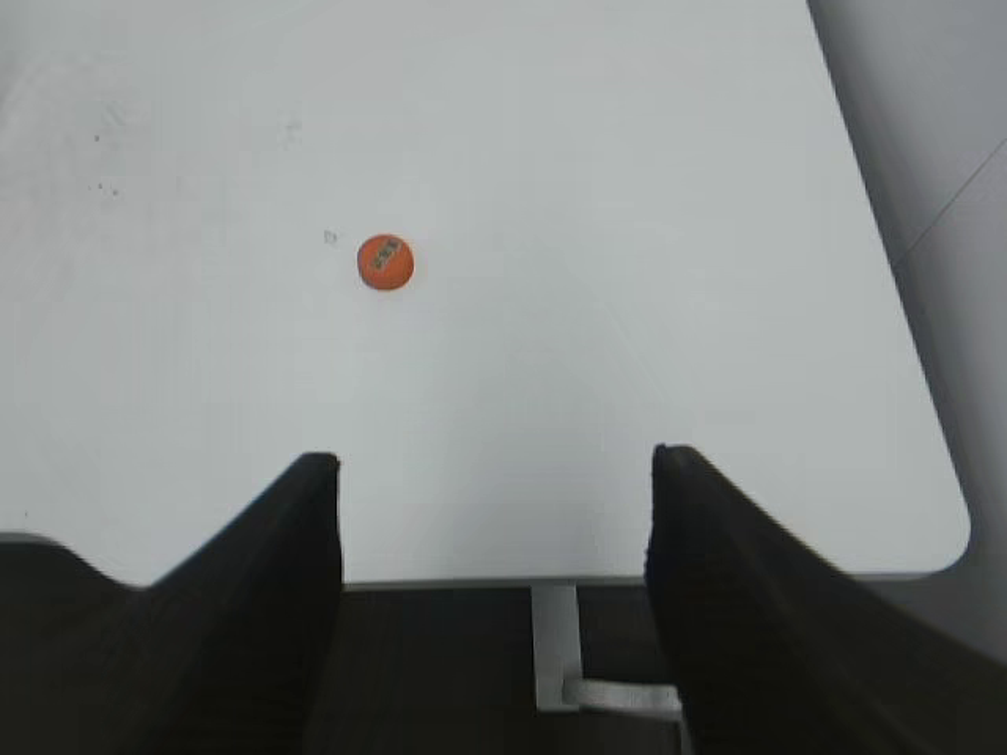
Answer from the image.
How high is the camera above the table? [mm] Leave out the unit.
349
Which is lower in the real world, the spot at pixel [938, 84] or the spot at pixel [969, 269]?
spot at pixel [969, 269]
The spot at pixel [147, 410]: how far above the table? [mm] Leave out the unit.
0
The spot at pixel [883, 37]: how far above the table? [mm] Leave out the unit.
20
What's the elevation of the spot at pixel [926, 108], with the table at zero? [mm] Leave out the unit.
31
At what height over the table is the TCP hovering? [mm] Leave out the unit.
231
